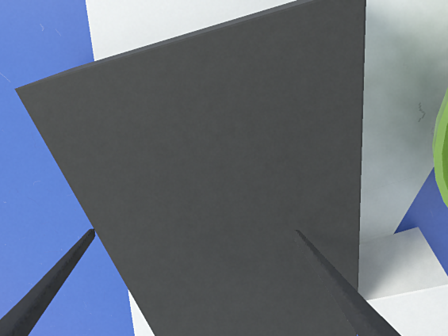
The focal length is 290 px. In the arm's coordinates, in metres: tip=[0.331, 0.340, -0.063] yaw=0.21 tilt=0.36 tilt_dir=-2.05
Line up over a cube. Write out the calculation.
Cube: at (405, 285)
Spot straight below the gripper: (201, 211)
Offset right in the image: about 0.127 m
Offset up in the image: about -0.042 m
Image right, in the arm's axes = (cos(yaw), sin(yaw)) = (cos(0.21), sin(0.21)) = (0.978, 0.208)
Image up, in the arm's axes = (-sin(yaw), cos(yaw)) = (-0.208, 0.978)
Move = offset right * image right + offset up * image up = 0.127 * (0.978, 0.208) + (-0.042) * (-0.208, 0.978) = (0.133, -0.015) m
Goal = tip + move = (0.331, 0.340) + (0.133, -0.015) = (0.464, 0.325) m
Distance to move = sqrt(0.133^2 + (-0.015)^2) = 0.134 m
Lined up already (within 0.02 m)? 0.134 >= 0.02, so no
